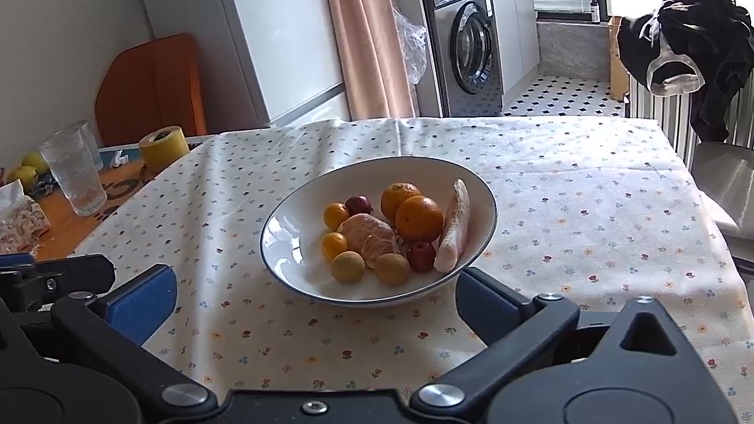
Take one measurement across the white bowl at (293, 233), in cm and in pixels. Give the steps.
Physical size ≈ 20.0 cm
Opposite edges: (262, 256), (495, 208)
Size in pixels = √((495 − 262)² + (256 − 208)²) = 238 px
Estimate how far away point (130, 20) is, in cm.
140.7
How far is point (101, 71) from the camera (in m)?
1.37
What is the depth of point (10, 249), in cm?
53.2
